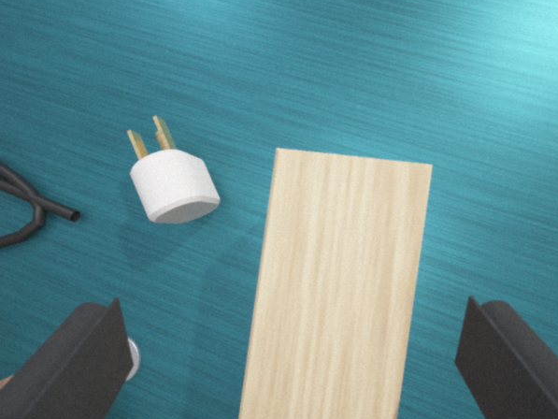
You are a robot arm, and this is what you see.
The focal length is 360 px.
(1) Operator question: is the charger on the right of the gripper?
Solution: nope
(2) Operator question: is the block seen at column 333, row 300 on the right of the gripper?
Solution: yep
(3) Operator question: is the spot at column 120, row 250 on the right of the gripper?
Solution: nope
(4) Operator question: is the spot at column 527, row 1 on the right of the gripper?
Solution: yep
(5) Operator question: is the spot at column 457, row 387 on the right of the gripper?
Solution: yep
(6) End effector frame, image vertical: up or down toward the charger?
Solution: up
